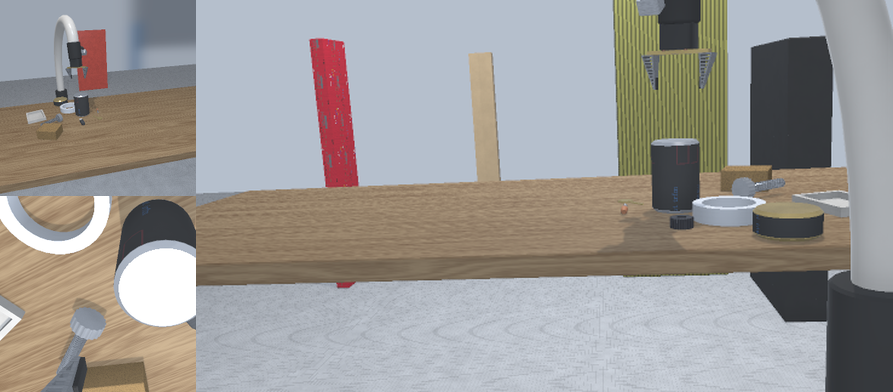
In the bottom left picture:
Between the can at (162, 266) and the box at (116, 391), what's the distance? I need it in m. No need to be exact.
About 0.23 m.

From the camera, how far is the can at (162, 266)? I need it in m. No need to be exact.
I'd say 0.20 m.

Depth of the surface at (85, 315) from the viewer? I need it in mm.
The camera is 349 mm from the surface at (85, 315).

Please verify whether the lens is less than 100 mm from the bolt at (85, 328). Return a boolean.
False

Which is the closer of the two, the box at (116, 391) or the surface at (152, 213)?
The surface at (152, 213) is closer to the camera.

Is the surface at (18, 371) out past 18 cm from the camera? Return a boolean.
True

